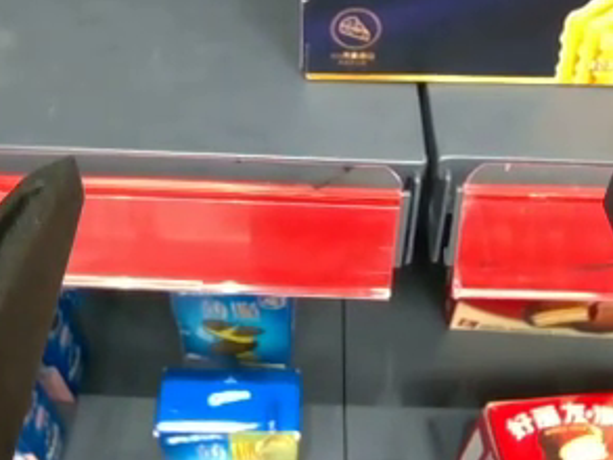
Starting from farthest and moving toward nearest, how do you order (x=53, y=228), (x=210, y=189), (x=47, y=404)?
(x=47, y=404) → (x=210, y=189) → (x=53, y=228)

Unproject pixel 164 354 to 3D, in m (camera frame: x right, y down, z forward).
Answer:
(-0.125, 0.108, 0.605)

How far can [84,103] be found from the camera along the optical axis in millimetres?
242

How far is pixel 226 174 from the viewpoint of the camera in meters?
0.225

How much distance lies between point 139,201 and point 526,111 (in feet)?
0.445

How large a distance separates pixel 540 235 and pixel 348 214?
0.208 feet

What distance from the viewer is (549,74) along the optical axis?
243 mm

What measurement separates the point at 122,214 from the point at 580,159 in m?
0.152

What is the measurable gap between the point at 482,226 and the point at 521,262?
0.064 feet

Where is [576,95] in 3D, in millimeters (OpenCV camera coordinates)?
(96, -48, 245)

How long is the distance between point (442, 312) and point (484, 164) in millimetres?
432

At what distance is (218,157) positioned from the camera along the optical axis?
0.226 metres

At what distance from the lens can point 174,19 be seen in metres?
0.270

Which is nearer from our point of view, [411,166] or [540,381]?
[411,166]

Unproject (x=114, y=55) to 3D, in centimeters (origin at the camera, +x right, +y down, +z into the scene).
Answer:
(-7.3, -6.6, 25.6)

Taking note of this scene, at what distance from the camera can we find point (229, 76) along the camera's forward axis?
0.823 feet

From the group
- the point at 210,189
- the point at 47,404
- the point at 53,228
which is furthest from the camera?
the point at 47,404

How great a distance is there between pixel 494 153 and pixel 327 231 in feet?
0.200

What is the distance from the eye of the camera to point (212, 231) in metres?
0.229

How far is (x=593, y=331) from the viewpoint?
622mm

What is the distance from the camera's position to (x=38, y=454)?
51.7cm

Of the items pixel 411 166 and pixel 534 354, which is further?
pixel 534 354

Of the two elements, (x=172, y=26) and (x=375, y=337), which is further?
(x=375, y=337)
